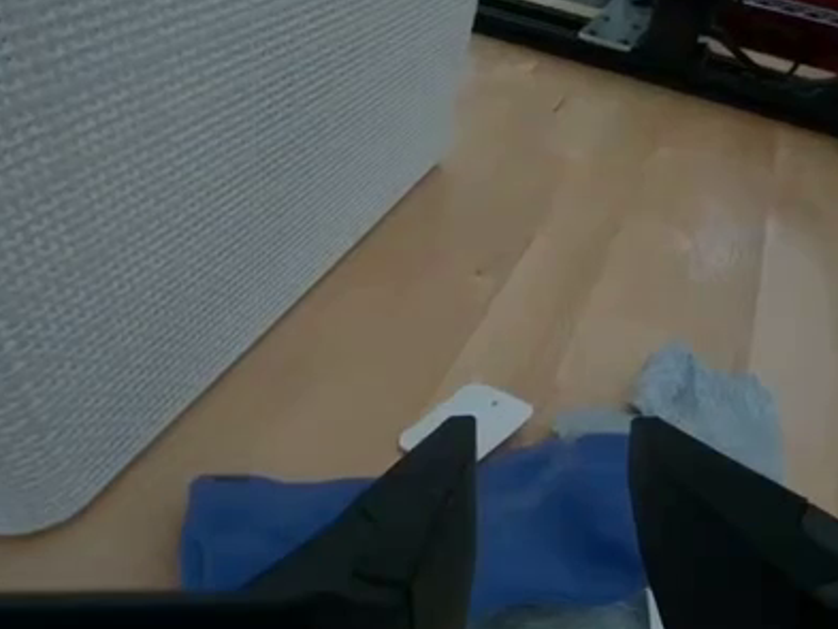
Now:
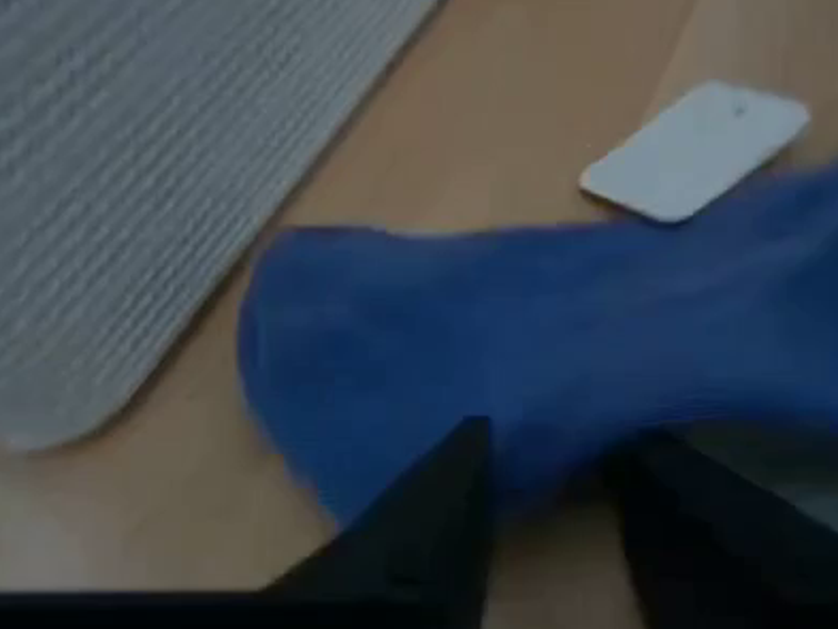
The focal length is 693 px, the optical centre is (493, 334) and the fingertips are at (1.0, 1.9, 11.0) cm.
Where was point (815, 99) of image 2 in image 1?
[537, 401]
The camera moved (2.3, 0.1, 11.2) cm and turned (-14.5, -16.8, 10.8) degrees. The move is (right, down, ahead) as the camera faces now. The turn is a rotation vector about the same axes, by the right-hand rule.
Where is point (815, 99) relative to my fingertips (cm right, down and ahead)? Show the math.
Same point in image 1: (537, 401)
Lens distortion: small
With the camera's turn undone = (537, 401) rotated by (14.5, 16.8, -10.8) degrees = (748, 192)
Shift in y = 192 - 99 = 93 px
Pixels from centre = 192 - 334 = -142 px
Depth = (focal length × move down - pixels from centre × move ahead) / shift = (693 × 0.1 - (-142) × 11.2) / 93 = (69.3 - (-1590.4)) / 93 = 1659.7 / 93 = 17.8 cm
Right of the camera = (x - centre x) × depth / focal length = (815 - 493) × 17.8 / 693 = 8.3 cm
Down from the camera = (y - centre y) × depth / focal length = (99 - 334) × 17.8 / 693 = -6.0 cm
From the fingertips = (right, down, depth) - fingertips = (8.3, -6.0, 17.8) - (1.0, 1.9, 11.0) = (7.3, -7.9, 6.8) cm
If I closed now, would that point be between the fingertips? no
